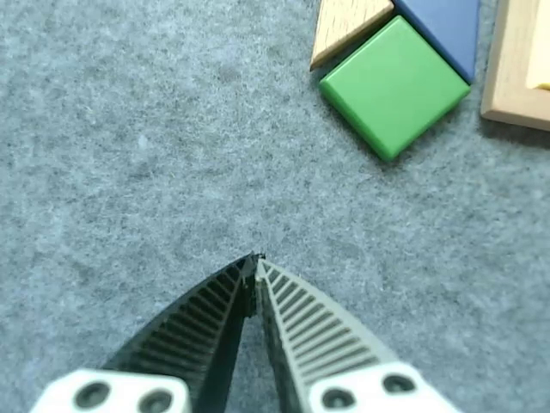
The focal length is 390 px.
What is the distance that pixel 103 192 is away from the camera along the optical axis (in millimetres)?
138

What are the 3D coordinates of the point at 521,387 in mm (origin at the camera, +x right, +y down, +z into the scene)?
(80, 58, 125)

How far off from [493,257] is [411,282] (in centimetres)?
2.8

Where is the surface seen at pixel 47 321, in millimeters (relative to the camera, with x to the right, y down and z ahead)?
(-78, 39, 135)

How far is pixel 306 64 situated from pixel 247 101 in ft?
0.082

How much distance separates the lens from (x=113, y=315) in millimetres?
134

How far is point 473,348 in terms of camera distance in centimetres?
12.7

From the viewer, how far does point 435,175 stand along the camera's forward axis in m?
0.133

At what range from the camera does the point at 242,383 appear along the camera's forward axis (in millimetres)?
128

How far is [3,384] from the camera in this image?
13.4cm

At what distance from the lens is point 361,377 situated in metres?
0.074

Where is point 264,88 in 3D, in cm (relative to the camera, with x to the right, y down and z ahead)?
(-0.3, -4.2, 13.8)

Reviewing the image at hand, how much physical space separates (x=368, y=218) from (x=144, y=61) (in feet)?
0.320

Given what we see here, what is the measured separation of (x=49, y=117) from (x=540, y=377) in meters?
0.190

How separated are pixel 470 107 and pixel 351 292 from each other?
7.5 centimetres

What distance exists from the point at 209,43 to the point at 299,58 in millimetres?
33

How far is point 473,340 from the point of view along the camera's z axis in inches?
5.02

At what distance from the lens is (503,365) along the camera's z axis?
0.126 metres
